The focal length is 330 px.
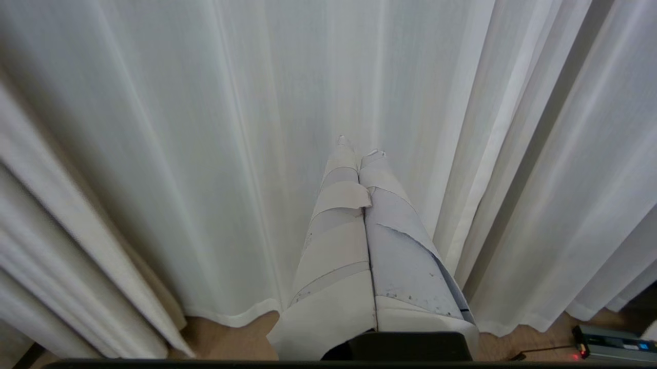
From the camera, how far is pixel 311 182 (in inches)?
28.06

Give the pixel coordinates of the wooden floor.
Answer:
[231, 338]

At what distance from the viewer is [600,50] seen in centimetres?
53.5

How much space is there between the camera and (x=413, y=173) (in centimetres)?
68.4

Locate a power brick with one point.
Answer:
(610, 343)
